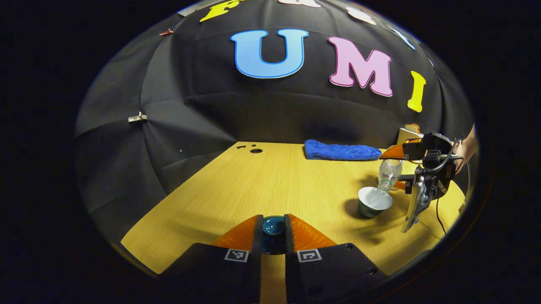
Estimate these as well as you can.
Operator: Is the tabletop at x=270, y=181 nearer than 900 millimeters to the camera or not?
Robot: Yes.
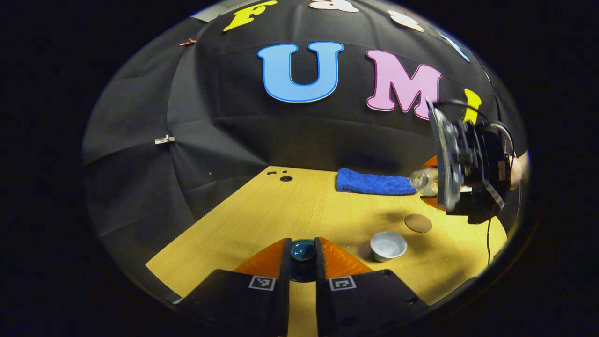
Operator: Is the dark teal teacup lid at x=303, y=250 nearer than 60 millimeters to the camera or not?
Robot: No.
